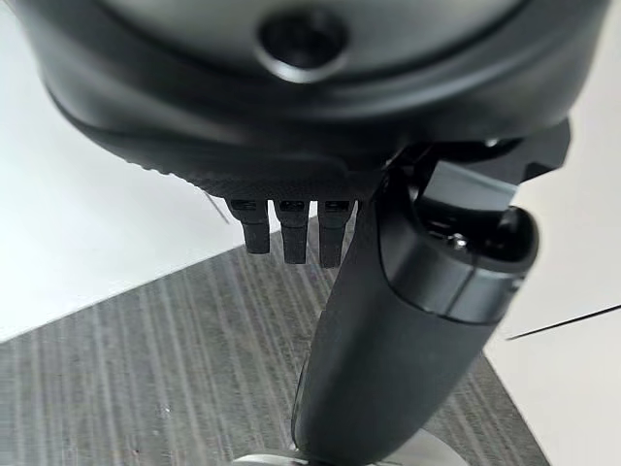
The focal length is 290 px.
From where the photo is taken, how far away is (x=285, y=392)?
0.564 meters

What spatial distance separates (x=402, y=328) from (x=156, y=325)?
2.279 ft

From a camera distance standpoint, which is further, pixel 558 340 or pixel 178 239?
pixel 178 239

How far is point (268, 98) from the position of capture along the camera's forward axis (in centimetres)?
4.8

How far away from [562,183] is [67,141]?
53.8 cm

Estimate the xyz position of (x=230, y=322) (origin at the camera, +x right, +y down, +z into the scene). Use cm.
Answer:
(-19.6, 16.5, 62.0)

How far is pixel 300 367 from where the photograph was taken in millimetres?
576

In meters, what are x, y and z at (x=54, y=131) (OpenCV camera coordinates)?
(-0.304, -0.128, 0.332)

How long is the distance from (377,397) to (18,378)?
34.79 inches

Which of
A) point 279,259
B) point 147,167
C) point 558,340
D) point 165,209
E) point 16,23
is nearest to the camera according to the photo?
point 147,167

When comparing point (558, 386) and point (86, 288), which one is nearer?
point (558, 386)

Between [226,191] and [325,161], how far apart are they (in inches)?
1.58

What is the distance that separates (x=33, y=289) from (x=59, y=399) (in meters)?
0.229

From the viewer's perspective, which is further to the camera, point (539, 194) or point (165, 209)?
point (165, 209)

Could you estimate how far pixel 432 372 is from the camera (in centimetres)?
6.9

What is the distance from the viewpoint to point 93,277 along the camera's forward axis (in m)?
0.603

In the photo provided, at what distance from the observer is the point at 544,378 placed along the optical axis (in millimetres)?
416

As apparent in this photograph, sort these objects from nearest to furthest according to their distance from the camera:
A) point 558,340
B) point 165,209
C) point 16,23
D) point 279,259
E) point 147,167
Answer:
point 147,167
point 16,23
point 558,340
point 165,209
point 279,259

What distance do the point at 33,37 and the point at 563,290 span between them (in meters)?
0.429

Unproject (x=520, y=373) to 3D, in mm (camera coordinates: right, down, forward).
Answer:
(316, 207, 473)

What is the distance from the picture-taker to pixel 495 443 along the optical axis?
51.6 cm

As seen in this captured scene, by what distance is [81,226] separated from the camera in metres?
0.481

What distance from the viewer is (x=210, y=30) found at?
4.2cm
